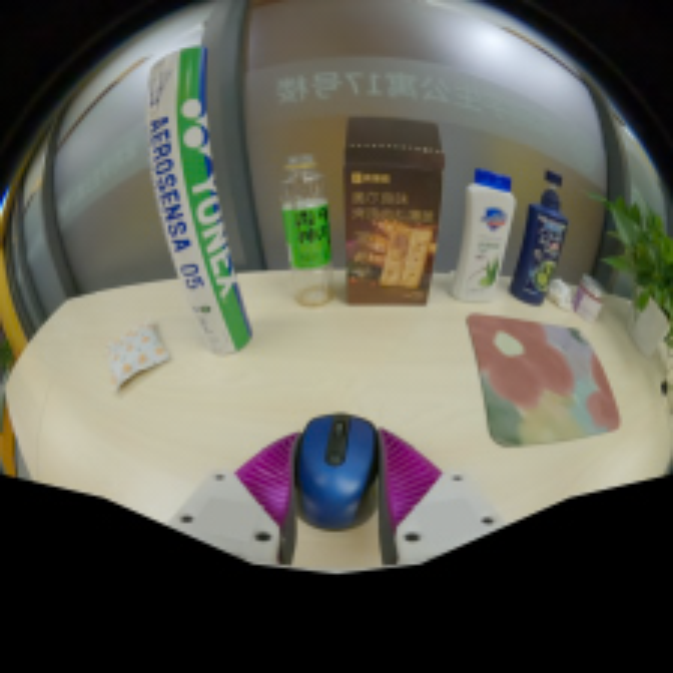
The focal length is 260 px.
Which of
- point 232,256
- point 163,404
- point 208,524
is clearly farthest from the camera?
point 232,256

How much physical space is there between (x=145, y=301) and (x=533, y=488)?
68.0cm

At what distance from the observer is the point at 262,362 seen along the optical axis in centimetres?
29.9

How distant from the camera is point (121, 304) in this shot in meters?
0.447

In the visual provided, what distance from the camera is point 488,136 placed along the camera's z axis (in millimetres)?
330

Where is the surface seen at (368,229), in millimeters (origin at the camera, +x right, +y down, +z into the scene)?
(37, -127, 298)

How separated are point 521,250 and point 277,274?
17.06 inches

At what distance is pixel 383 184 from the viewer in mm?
259

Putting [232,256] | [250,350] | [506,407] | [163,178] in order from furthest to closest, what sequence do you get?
[232,256] > [250,350] > [506,407] > [163,178]

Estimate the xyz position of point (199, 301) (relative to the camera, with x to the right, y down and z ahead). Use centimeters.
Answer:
(-14.9, -3.7, 25.6)

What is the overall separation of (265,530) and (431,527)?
53mm

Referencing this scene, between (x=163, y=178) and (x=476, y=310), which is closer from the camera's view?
(x=163, y=178)

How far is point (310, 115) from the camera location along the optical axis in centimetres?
35.7

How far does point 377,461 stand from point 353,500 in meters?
0.027

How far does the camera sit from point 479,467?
185mm

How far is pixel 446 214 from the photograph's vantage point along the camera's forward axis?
46.6cm

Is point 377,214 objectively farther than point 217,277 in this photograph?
Yes

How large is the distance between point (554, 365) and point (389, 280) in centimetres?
26.2

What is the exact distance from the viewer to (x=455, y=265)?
1.772ft

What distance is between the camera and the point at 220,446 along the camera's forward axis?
0.217m

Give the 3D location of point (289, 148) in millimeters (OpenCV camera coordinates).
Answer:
(-91, -360, 406)

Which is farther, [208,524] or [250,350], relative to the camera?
[250,350]

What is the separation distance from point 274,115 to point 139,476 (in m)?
0.599
